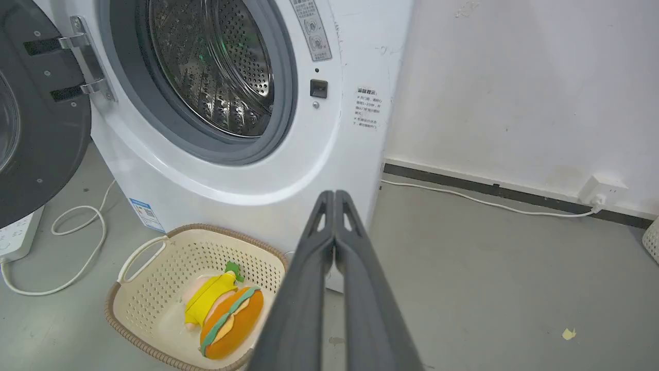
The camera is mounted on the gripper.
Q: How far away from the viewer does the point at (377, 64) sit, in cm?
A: 26.9 cm.
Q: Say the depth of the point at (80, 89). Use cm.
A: 41.5 cm.
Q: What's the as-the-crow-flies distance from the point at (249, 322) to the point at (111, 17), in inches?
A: 22.2 in.
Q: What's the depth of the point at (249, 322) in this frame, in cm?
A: 49.3 cm.
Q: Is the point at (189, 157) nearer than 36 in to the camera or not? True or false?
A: True.
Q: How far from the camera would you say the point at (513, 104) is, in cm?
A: 71.4 cm.
